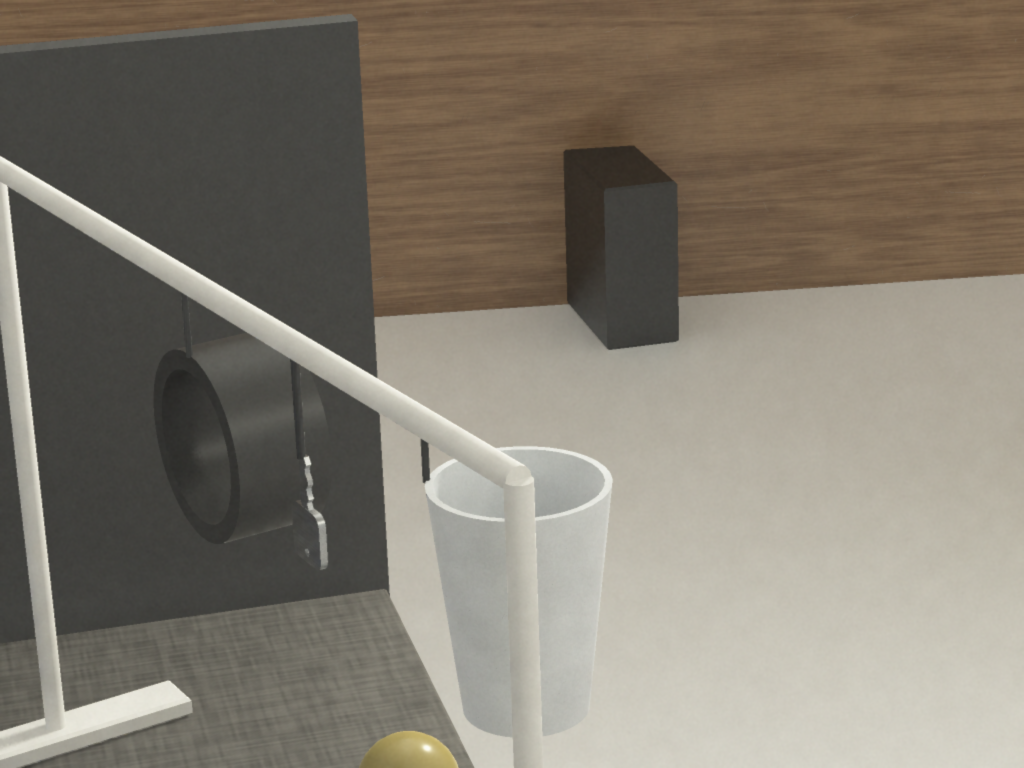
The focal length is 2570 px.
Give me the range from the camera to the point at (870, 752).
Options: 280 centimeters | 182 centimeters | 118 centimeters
280 centimeters
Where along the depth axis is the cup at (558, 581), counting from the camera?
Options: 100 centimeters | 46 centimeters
100 centimeters
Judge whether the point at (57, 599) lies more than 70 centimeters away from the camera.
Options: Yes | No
Yes
